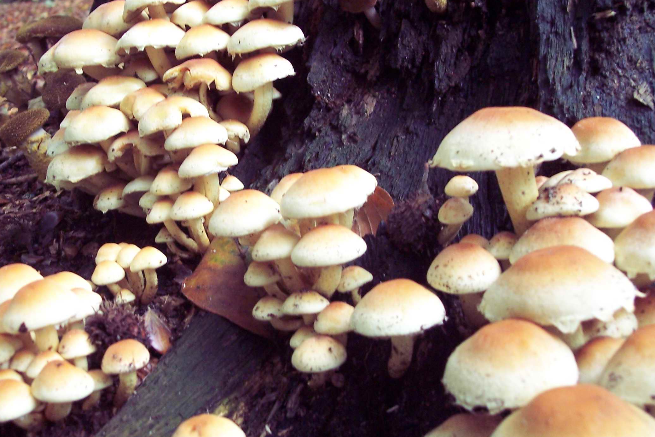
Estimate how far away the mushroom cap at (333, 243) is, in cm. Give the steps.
Edge pixels: (290, 256), (366, 246)
Physical span ≈ 3.6 cm
Apparent span = √((366 − 290)² + (256 − 246)²) = 77 px
Focal length ≈ 1010 px
Distance = focal length × physical span ÷ apparent span = 1010 × 3.6 ÷ 77 = 47.2 cm
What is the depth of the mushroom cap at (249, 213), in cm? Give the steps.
Edge pixels: (208, 224), (279, 206)
Physical span ≈ 3.7 cm
Apparent span = √((279 − 208)² + (224 − 206)²) = 73 px
Distance = focal length × physical span ÷ apparent span = 1010 × 3.7 ÷ 73 = 51.2 cm
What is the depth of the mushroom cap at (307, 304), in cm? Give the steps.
Edge pixels: (280, 308), (329, 301)
Physical span ≈ 2.3 cm
Apparent span = √((329 − 280)² + (308 − 301)²) = 49 px
Distance = focal length × physical span ÷ apparent span = 1010 × 2.3 ÷ 49 = 47.4 cm
